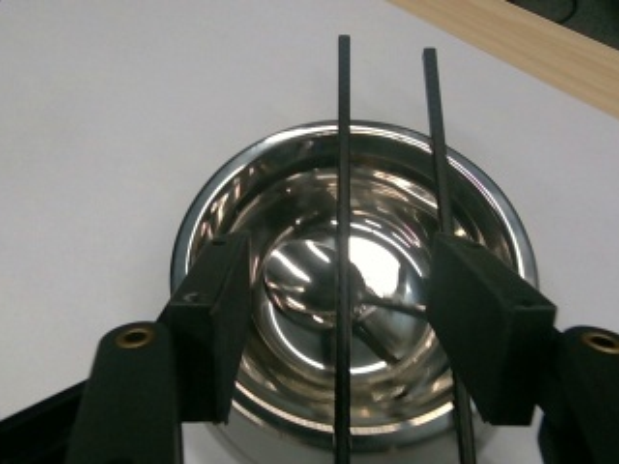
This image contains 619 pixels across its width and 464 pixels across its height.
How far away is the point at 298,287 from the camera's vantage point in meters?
0.20

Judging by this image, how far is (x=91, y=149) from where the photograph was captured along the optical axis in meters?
0.25

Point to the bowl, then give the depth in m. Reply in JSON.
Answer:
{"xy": [209, 194], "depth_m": 0.177}

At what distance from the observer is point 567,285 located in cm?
20.8

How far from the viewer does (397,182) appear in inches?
7.88

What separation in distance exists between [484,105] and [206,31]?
20.4cm

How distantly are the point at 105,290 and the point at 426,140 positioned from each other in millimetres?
172

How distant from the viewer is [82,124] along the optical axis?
0.27 metres

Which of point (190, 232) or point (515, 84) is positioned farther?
point (515, 84)

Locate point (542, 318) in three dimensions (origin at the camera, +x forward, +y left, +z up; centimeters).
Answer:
(7.0, -3.8, -1.4)

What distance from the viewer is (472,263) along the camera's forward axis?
8.5 centimetres

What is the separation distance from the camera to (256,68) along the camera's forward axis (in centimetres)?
28.8

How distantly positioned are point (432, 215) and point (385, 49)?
0.16 m

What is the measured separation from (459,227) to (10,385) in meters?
0.21

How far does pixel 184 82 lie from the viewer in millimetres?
283

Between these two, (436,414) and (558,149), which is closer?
(436,414)

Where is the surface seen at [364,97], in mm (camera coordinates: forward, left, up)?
(274, -36, 88)

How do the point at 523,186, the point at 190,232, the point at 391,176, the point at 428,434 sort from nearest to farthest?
the point at 428,434
the point at 190,232
the point at 391,176
the point at 523,186
